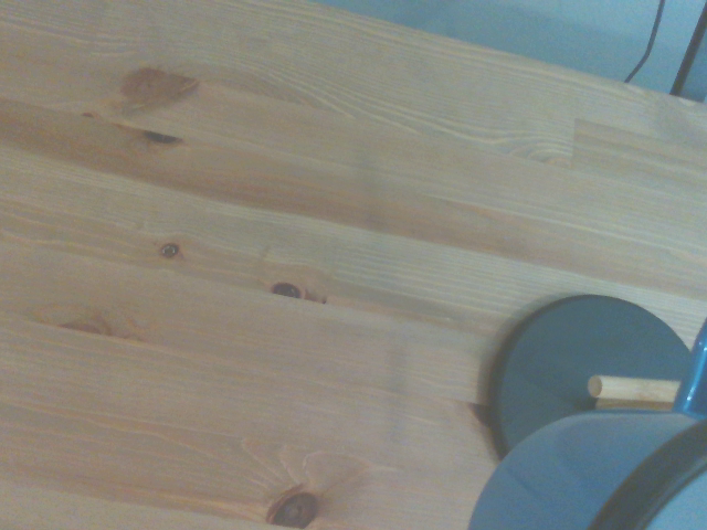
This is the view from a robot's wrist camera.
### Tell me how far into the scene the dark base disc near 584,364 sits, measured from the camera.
about 444 mm

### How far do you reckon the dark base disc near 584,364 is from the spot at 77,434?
about 319 mm

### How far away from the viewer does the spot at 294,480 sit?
about 408 mm

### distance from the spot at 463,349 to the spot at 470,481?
about 84 mm

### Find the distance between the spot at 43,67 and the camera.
about 449 mm

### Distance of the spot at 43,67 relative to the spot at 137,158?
about 88 mm

